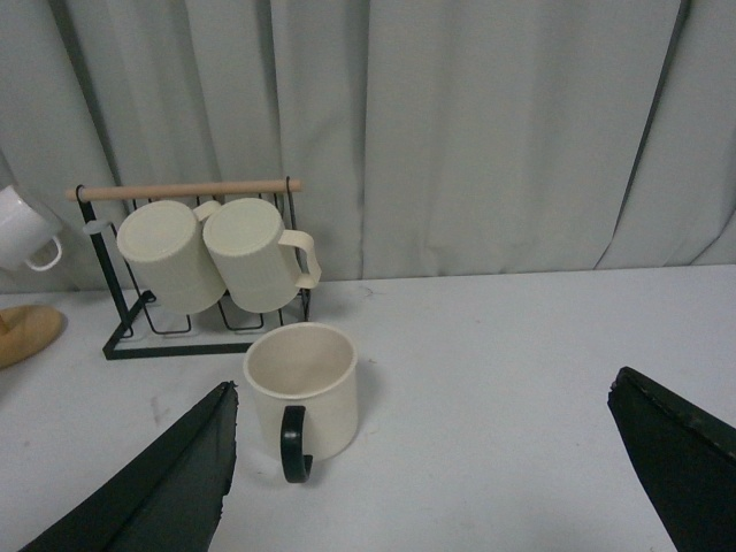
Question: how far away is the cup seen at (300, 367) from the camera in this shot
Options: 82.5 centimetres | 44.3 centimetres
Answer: 44.3 centimetres

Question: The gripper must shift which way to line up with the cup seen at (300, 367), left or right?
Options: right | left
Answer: left

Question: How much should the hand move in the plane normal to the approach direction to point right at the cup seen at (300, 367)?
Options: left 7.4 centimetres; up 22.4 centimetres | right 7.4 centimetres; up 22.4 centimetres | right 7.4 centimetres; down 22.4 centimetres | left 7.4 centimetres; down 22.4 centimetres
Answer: left 7.4 centimetres; down 22.4 centimetres

